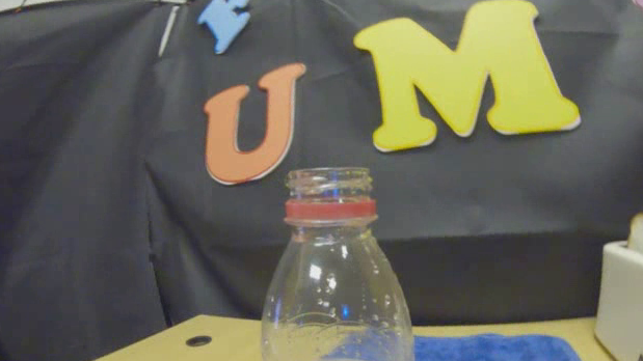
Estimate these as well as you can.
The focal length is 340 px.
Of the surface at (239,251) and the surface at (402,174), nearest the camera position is the surface at (402,174).
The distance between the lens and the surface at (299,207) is 4.3 in.
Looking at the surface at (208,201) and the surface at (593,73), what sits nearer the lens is the surface at (593,73).
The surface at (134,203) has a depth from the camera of 40.2 in.
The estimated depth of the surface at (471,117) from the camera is 20.8 in.
